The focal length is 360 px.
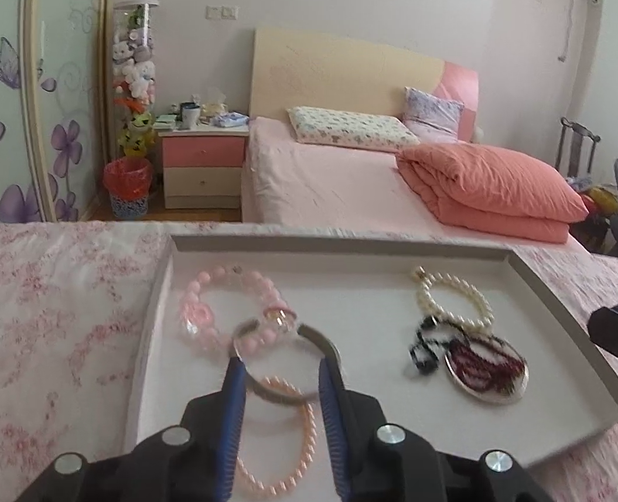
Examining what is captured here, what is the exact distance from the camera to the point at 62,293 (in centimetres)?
23.3

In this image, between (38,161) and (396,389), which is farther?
(38,161)

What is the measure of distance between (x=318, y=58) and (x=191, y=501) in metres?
2.161

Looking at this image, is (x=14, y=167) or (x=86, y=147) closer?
(x=14, y=167)

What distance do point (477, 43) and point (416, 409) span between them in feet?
8.598

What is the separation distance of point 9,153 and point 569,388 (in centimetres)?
151.9

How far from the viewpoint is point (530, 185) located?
1127 mm

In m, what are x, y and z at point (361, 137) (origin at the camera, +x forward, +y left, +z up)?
(1.715, -0.262, 0.561)

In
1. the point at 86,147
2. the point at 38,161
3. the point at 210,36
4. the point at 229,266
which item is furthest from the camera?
the point at 210,36

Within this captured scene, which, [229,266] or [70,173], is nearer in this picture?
[229,266]

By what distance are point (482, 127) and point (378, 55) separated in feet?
3.258

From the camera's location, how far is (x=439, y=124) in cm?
203.8

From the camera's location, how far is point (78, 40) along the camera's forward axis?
1279 mm

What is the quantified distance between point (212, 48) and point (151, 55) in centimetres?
35.9

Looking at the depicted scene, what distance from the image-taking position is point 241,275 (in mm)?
268

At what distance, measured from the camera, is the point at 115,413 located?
0.531ft

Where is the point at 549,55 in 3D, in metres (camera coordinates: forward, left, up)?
(2.088, -1.948, 1.598)

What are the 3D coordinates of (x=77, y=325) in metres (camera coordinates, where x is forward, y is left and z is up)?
(0.209, 0.161, -0.050)

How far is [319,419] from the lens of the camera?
0.182m

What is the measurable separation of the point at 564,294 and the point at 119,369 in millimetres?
444

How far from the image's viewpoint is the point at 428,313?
27.4 centimetres

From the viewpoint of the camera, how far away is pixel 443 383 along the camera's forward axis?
216 mm

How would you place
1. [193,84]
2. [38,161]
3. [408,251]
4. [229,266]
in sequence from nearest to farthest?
[229,266]
[408,251]
[38,161]
[193,84]
